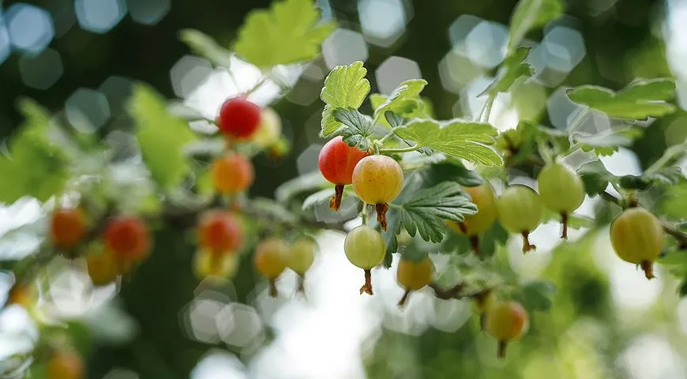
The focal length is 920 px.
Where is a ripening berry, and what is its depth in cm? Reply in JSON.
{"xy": [561, 192], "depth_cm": 26.9}
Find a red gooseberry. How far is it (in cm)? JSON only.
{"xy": [339, 166], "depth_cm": 24.9}
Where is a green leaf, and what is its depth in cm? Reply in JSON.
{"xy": [628, 99], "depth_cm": 27.3}
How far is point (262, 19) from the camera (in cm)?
36.1
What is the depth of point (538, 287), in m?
0.338
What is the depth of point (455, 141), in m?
0.249
